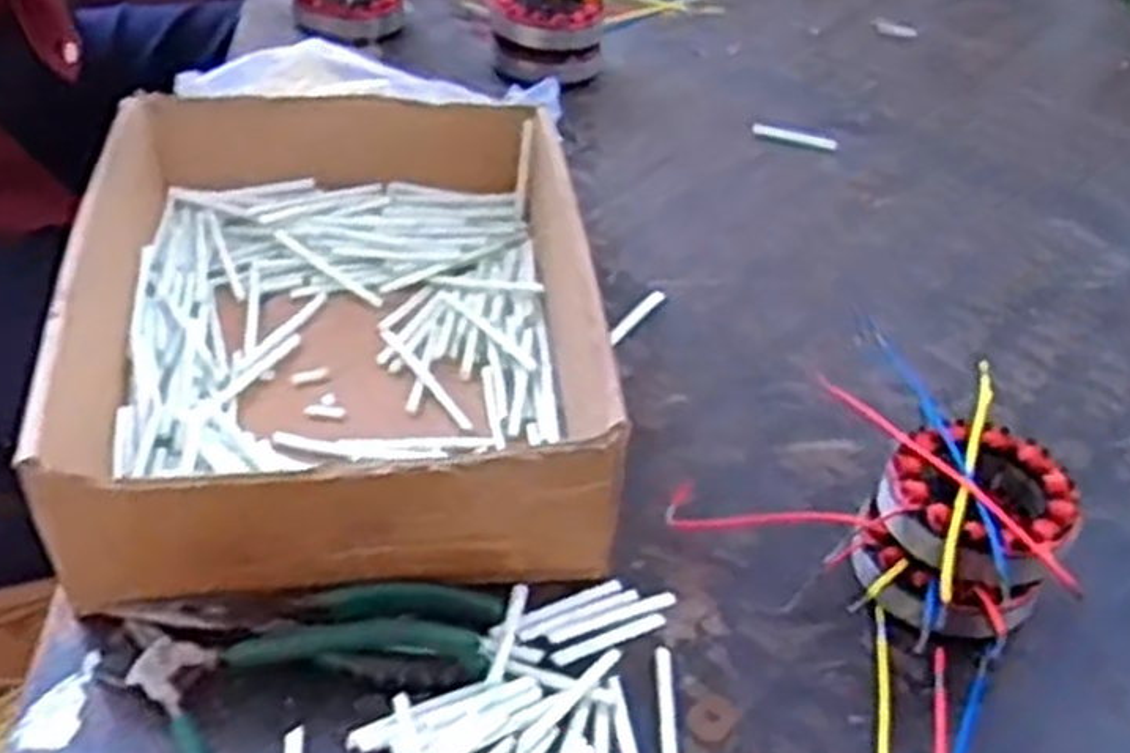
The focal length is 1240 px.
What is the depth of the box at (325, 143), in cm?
64.4
